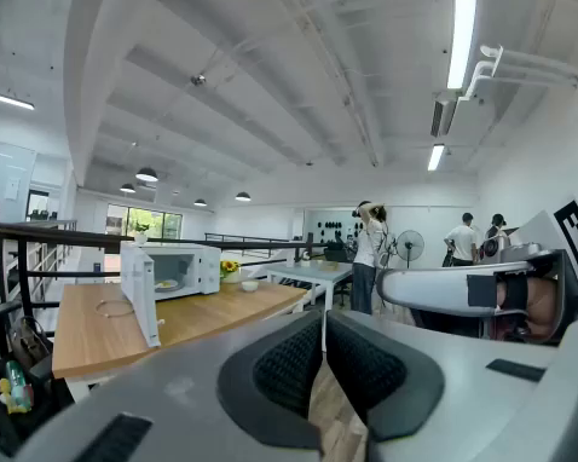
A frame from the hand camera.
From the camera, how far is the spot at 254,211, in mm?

6462 millimeters

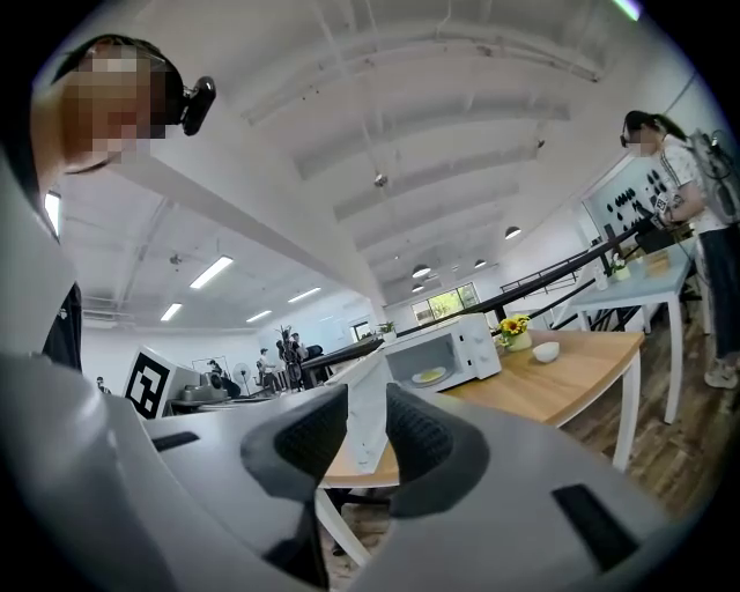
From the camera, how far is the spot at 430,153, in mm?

2528 millimeters

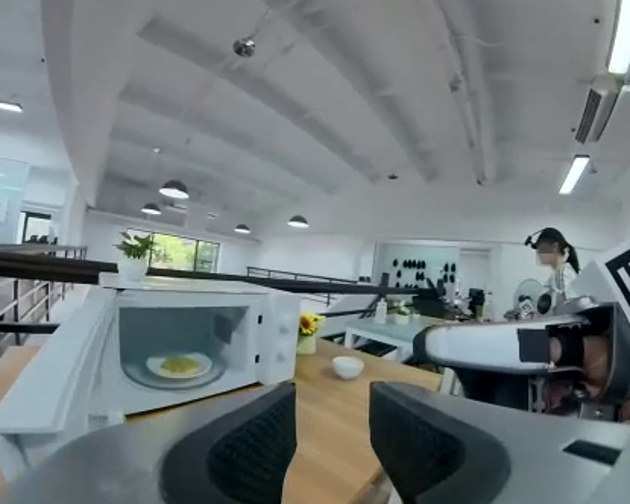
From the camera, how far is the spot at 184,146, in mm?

4218 millimeters

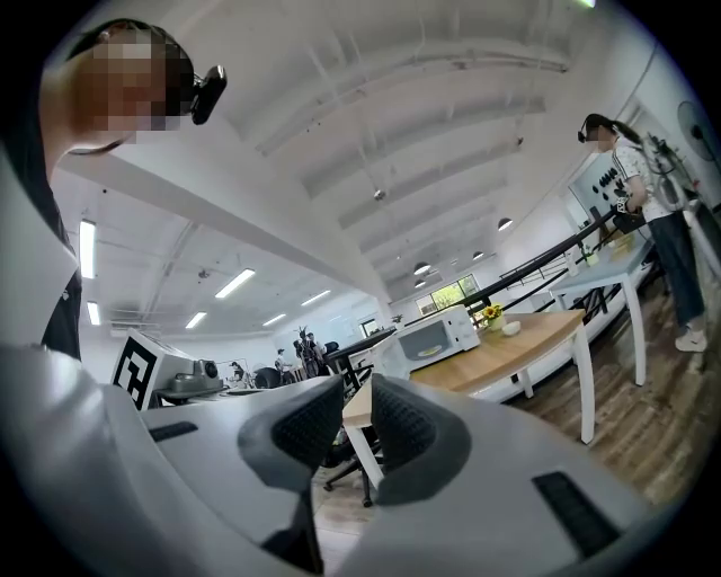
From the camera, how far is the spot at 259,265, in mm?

3582 millimeters

